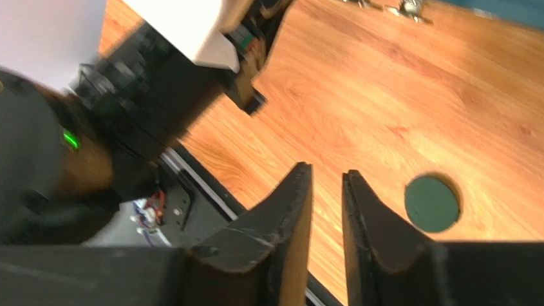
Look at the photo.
Q1. Should the jaws be shifted right to match up with the small dark green disc? (yes/no)
A1. yes

Q2. Distance the end effector must still advance to come level with the small dark green disc?
A2. 10.0cm

